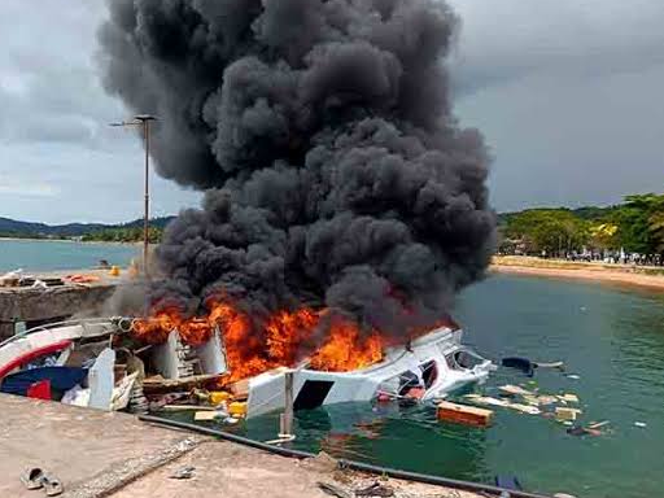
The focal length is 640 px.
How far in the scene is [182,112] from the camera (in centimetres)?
3163

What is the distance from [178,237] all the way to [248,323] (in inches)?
173

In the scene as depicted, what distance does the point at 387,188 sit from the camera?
24380 millimetres

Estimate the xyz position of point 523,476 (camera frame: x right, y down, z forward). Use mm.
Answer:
(4537, 5403, 15263)

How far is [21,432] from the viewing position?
1035 cm

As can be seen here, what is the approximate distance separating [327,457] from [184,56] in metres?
25.8

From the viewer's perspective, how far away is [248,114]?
25.9 m

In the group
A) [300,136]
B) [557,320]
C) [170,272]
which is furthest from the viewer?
[557,320]

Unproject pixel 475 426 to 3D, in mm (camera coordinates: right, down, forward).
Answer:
(4257, 5266, 19131)

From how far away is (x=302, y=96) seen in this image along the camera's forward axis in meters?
26.7

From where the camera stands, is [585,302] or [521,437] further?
[585,302]

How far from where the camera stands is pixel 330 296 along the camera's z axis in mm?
22948

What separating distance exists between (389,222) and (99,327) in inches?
425

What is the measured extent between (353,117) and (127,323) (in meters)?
12.7

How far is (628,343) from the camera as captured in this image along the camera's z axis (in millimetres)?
37446

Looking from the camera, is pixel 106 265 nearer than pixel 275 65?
No

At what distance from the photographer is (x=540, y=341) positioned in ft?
123

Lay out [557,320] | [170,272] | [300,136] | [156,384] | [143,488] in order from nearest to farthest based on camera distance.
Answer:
[143,488], [156,384], [170,272], [300,136], [557,320]

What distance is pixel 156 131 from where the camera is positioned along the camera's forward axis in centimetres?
3274

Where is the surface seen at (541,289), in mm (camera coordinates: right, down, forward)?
(24799, 4868, 77172)

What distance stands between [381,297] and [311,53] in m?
11.1

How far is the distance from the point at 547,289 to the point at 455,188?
54.9 m

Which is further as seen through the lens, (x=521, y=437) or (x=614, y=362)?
(x=614, y=362)
